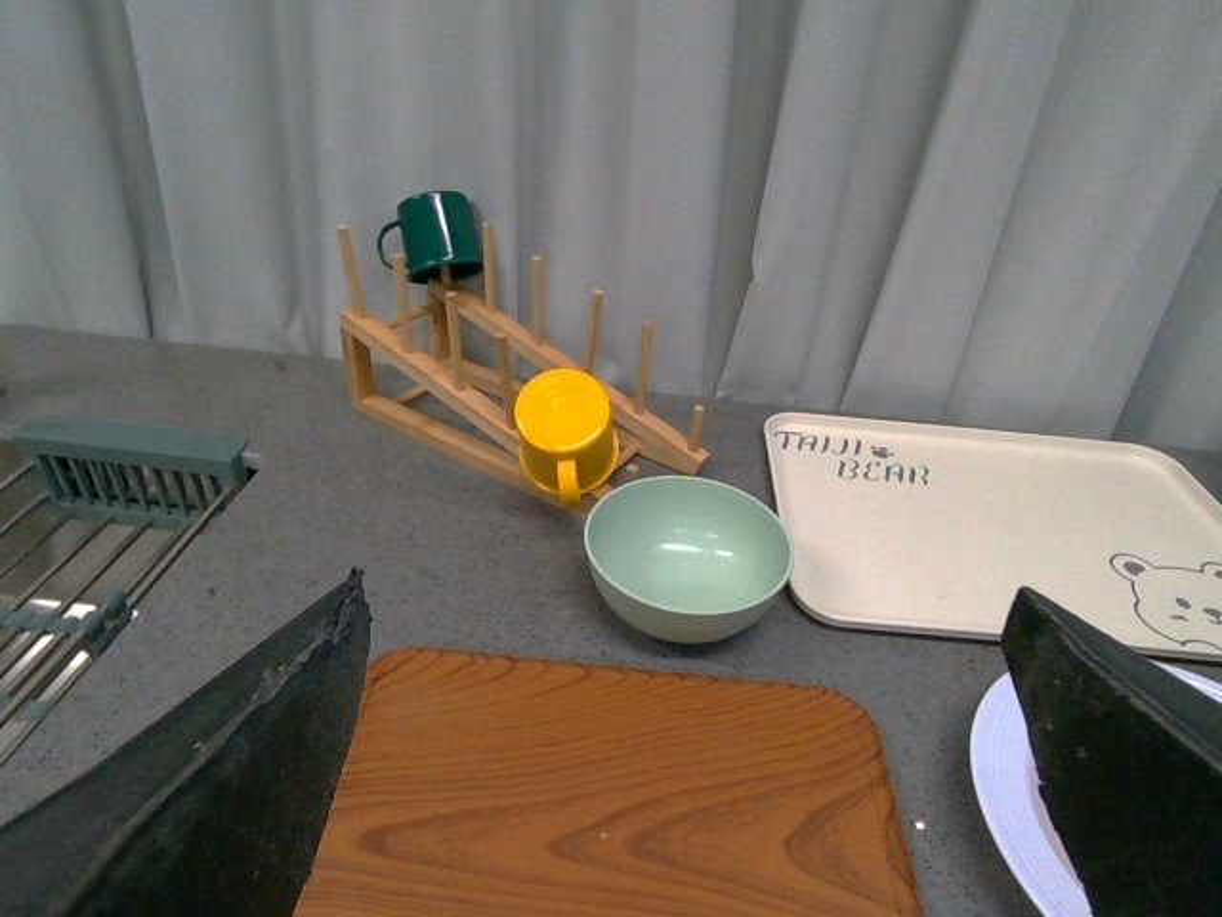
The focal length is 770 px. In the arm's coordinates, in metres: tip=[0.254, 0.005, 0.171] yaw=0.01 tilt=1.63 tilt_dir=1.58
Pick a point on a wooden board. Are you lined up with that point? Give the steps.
Wooden board: pixel (611, 805)
Going straight down, the gripper lands: below the image
Error right in the image ≈ 0.000 m
Error up in the image ≈ 0.184 m
Image right, in the arm's axes = (cos(yaw), sin(yaw)) = (cos(0.01), sin(0.01)) = (1.000, 0.010)
Image up, in the arm's axes = (-sin(yaw), cos(yaw)) = (-0.010, 1.000)
Move = error right * image right + error up * image up = 0.000 * (1.000, 0.010) + 0.184 * (-0.010, 1.000) = (-0.002, 0.184) m
New position = tip + move = (0.254, 0.005) + (-0.002, 0.184) = (0.252, 0.189) m
Length of the move = sqrt((-0.002)^2 + 0.184^2) = 0.184 m
Lined up (within 0.02 m)? 0.184 >= 0.02, so no
